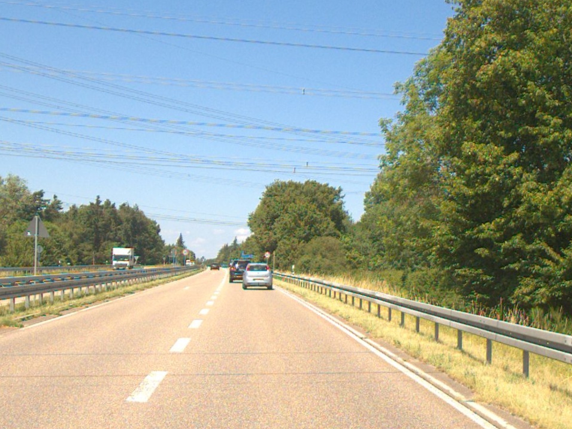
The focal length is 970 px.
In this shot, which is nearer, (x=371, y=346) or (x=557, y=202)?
(x=371, y=346)

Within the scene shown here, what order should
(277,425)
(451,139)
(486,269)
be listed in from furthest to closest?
(451,139)
(486,269)
(277,425)

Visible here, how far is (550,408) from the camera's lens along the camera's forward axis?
386 inches

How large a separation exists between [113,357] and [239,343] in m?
3.40

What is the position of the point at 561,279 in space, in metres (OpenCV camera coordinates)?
(6.81, 1.53, 23.90)

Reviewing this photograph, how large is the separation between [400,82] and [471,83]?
7.66 m

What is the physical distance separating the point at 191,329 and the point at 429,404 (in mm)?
11698

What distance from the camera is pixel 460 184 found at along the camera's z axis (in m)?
26.8

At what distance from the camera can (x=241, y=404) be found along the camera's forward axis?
10325 millimetres

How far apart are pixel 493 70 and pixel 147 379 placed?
1583 centimetres

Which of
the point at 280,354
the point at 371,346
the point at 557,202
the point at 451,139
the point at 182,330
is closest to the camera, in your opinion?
the point at 280,354

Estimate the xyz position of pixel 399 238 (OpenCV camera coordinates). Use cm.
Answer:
(436, 88, 3730)

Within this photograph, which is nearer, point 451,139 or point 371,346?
point 371,346

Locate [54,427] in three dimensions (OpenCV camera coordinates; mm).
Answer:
(-2156, 1888, 8893)

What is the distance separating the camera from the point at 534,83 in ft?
84.4

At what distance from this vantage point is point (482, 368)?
13715 mm

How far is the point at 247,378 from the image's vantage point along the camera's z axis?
42.0 ft

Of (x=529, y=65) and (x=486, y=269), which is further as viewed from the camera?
(x=486, y=269)

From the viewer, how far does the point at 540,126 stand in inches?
973

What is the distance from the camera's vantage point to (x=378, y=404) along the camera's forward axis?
10.5 meters

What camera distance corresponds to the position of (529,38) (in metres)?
25.7

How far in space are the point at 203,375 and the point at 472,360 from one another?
14.8ft

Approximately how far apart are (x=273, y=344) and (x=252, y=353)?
75.9 inches
